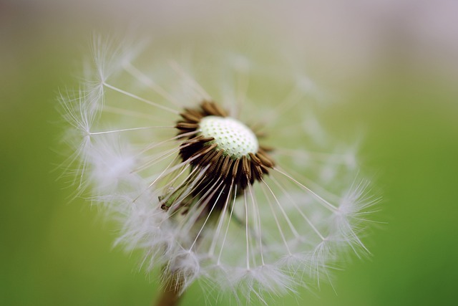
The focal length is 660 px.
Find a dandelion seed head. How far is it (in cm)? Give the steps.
Location: (215, 169)
Edges: (82, 89), (359, 251)
Size in the image = sqrt((359 - 82)^2 + (251 - 89)^2) = 321 px
Real size ≈ 4.3 cm
Distance = focal length * real size / size in the image = 660 * 4.3 / 321 = 8.8 cm
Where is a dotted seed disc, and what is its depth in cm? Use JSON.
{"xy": [230, 135], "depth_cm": 8.4}
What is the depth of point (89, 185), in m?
0.09
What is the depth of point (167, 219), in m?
0.08
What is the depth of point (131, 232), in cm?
8.2
